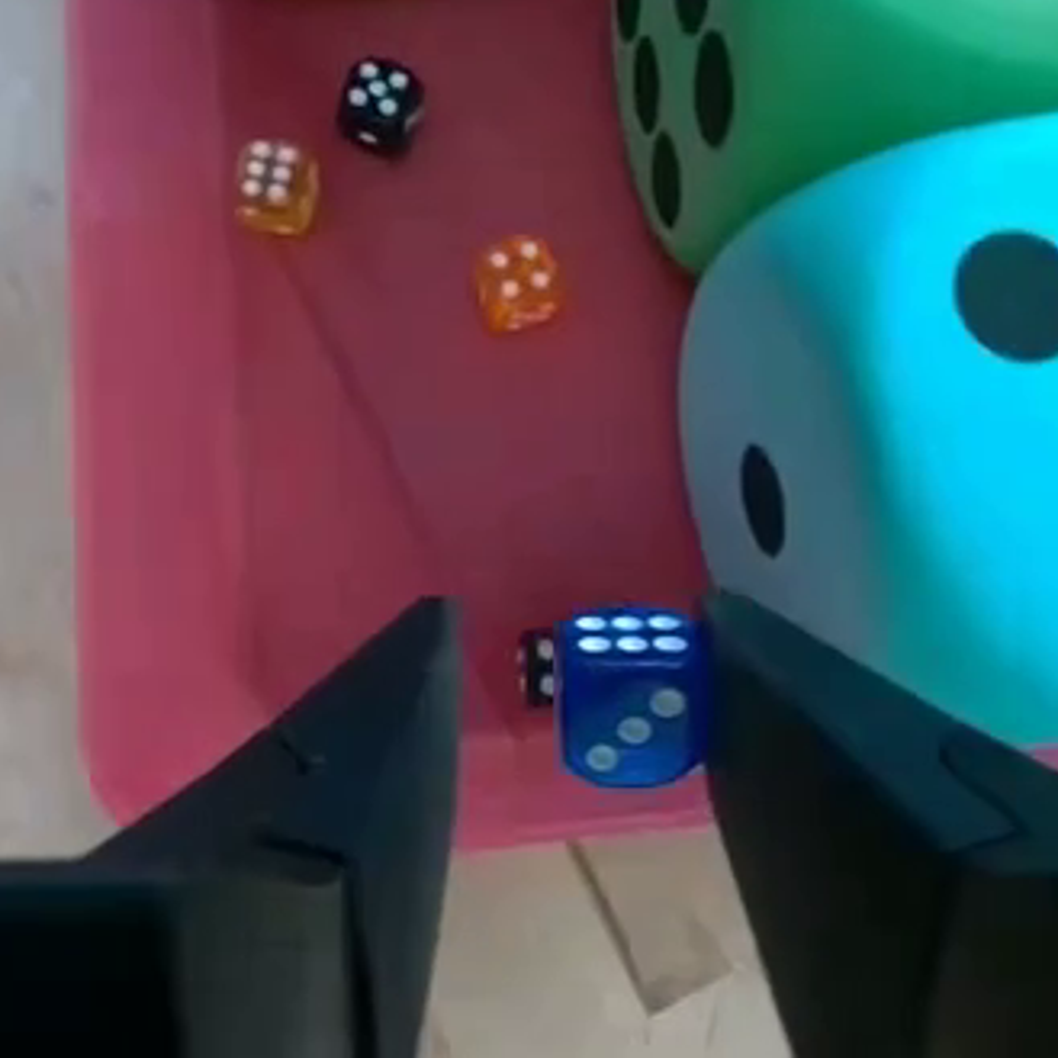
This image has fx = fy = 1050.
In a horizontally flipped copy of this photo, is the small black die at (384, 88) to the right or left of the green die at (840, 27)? right
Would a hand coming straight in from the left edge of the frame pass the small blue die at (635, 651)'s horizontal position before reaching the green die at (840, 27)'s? yes
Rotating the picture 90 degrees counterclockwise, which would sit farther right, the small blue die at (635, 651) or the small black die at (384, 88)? the small blue die
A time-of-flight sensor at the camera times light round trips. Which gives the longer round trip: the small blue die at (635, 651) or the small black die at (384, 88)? the small black die
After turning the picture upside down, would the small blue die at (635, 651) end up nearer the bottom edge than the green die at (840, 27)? no
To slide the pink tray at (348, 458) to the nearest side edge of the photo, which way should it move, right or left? left
